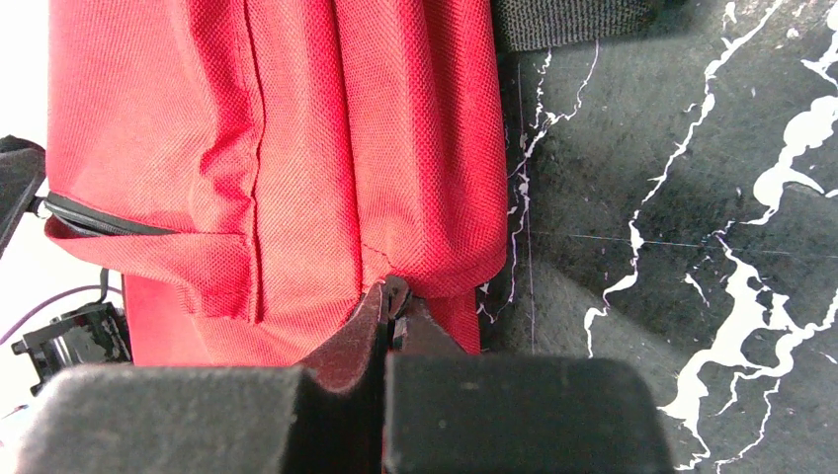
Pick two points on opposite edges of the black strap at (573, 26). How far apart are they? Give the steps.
Actual size ≈ 4.3 cm
Opposite edges: (494, 26), (645, 26)
Size in the image = 645 - 494 = 151 px
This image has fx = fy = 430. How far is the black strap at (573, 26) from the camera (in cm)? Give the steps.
Depth = focal length × actual size / size in the image = 430 × 4.3 / 151 = 12.2 cm
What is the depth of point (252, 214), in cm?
15.6
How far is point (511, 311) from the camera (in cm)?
18.6
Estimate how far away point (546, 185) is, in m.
0.157
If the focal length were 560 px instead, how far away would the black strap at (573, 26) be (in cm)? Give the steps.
Depth = focal length × actual size / size in the image = 560 × 4.3 / 151 = 15.9 cm
